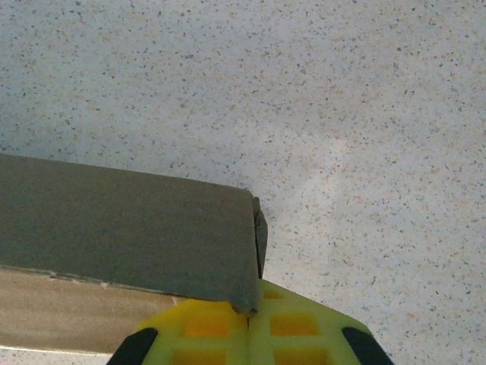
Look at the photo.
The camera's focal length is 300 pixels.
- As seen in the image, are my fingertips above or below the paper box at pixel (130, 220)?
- The fingertips appear below the paper box at pixel (130, 220) in the image.
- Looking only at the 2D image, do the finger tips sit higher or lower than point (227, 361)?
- The finger tips are higher in the 2D image.
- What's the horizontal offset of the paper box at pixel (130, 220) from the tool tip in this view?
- Roughly 43 millimetres to the left for the paper box at pixel (130, 220).
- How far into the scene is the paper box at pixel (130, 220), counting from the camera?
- 107 millimetres.
